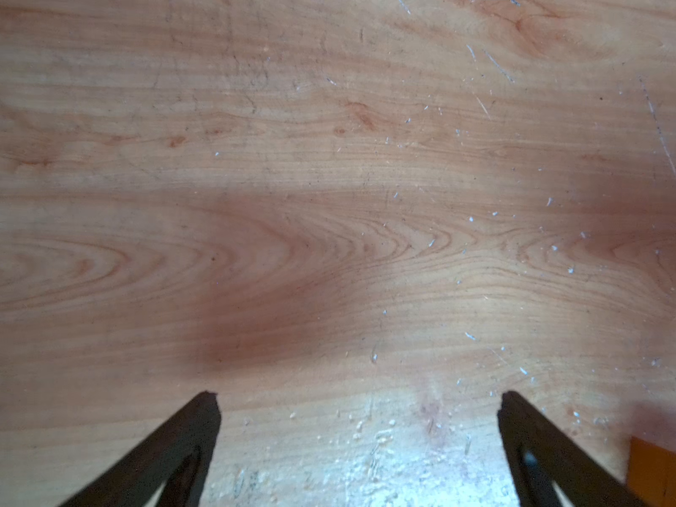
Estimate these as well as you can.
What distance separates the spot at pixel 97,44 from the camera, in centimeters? It's about 17.8 cm away.
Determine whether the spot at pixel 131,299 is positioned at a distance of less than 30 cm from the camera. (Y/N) Y
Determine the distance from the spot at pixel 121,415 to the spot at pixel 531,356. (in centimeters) Around 22.8 cm.
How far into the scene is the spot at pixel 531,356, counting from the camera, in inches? 6.8 in, roughly.
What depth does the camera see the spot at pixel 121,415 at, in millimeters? The camera is 147 mm from the spot at pixel 121,415.
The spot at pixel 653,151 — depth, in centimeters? 21.2 cm from the camera.
